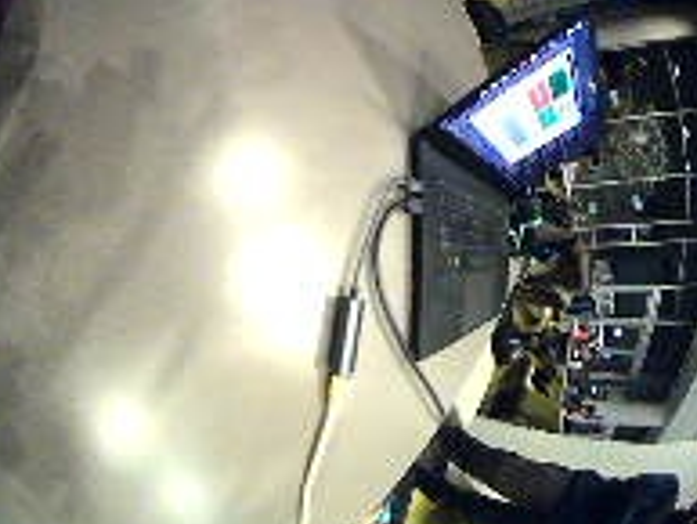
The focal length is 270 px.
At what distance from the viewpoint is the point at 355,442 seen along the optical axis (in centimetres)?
23.7

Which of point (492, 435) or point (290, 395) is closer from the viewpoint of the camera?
point (290, 395)

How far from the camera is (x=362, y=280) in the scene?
24.0 cm

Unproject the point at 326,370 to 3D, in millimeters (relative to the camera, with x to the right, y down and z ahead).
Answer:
(-17, 88, 211)

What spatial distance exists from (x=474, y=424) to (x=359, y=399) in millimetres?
2193

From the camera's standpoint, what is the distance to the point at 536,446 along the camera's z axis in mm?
1418

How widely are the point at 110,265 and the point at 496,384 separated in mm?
2849

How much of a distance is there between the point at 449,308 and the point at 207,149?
1.006 ft

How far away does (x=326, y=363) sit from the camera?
211mm

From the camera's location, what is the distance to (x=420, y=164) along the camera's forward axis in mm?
278

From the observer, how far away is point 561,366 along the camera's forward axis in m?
2.380

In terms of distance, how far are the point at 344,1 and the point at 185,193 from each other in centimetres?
27.5

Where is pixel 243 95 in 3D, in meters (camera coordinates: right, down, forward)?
(-0.071, -0.112, 0.155)

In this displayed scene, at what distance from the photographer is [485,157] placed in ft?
1.158

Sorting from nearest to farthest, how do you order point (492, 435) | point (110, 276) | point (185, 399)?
point (110, 276) < point (185, 399) < point (492, 435)

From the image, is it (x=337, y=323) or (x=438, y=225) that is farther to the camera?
(x=438, y=225)

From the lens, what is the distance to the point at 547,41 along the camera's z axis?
0.541 feet

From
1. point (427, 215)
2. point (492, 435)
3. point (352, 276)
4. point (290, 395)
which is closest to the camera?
point (290, 395)

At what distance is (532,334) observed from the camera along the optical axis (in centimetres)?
263.4

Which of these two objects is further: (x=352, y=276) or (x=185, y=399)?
(x=352, y=276)

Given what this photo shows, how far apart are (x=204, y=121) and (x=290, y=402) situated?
0.203 metres

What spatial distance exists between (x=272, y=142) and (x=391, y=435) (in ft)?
1.034

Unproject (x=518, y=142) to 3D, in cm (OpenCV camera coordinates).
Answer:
(24.8, -16.6, 32.9)
